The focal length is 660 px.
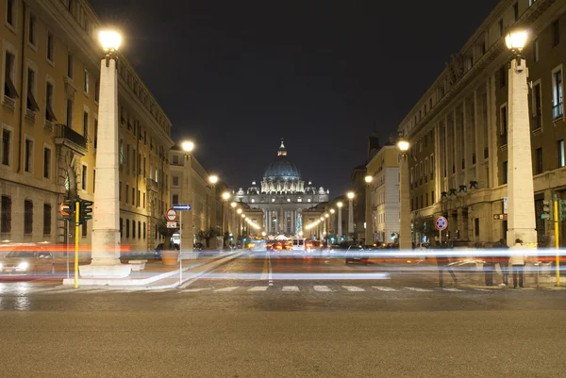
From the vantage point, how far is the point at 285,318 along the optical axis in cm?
1267

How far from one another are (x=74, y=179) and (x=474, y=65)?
98.4ft

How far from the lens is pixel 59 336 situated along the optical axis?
10.1 metres

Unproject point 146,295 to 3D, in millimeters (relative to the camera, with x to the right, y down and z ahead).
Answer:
(-3775, 2952, 18406)

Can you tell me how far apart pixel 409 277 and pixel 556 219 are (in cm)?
806

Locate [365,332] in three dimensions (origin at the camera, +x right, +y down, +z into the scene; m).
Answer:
(1.32, 2.30, 10.66)

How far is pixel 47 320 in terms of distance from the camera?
1225 cm

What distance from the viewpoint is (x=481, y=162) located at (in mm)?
50875

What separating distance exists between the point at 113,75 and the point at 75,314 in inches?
506

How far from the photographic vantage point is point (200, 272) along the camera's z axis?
31547mm

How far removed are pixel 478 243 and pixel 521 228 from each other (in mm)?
11971

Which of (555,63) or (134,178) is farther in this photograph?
(134,178)

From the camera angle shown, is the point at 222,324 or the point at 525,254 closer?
the point at 222,324

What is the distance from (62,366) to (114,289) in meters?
12.8

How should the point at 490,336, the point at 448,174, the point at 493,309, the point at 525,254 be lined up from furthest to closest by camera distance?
the point at 448,174, the point at 525,254, the point at 493,309, the point at 490,336

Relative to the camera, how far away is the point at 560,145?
36.1 metres

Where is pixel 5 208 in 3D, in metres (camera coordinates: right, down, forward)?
(-13.45, 0.96, 32.19)

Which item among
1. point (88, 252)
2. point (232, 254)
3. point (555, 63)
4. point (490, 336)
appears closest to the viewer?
point (490, 336)

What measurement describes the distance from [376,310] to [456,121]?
1832 inches

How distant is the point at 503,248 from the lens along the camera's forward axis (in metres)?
21.2

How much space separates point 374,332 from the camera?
1067 cm

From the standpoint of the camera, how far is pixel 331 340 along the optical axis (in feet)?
32.2

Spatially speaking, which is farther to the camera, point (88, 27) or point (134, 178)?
point (134, 178)
